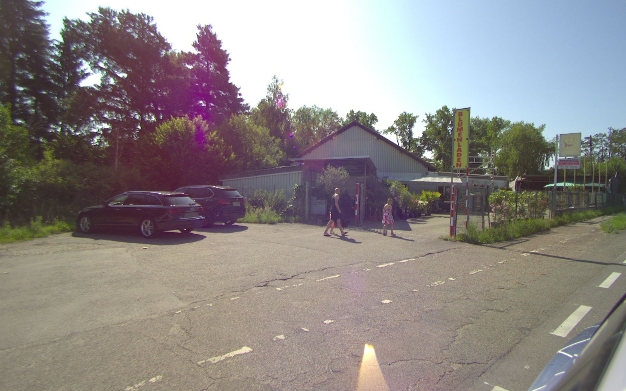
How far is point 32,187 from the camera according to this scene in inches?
469

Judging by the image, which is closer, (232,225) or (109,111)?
(232,225)

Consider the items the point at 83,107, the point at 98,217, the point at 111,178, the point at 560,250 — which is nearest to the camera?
the point at 560,250

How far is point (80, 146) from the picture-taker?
26.0 metres

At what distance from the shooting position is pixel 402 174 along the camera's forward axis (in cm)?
3171

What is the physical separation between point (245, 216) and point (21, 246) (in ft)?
24.4

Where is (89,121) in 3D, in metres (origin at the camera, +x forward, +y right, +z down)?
(29.49, -19.95, -6.19)

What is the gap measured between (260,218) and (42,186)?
8683mm

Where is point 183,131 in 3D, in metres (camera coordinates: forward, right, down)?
(18.93, -7.32, -3.38)

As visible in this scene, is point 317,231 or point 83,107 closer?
point 317,231

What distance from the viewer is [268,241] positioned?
10220 millimetres

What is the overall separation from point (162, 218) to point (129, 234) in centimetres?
214

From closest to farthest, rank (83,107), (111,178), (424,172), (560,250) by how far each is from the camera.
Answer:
(560,250) < (111,178) < (83,107) < (424,172)

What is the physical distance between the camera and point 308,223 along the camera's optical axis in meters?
15.8

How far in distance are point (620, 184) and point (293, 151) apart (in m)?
36.7

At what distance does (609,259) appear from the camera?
7.64m

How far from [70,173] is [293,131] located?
30421mm

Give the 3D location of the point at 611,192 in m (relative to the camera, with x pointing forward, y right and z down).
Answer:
(31.01, 28.97, 0.10)

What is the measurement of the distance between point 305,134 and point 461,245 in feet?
121

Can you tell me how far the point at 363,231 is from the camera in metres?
13.2

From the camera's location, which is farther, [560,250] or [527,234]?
[527,234]

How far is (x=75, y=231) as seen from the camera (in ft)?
37.9

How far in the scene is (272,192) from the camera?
19.7 metres
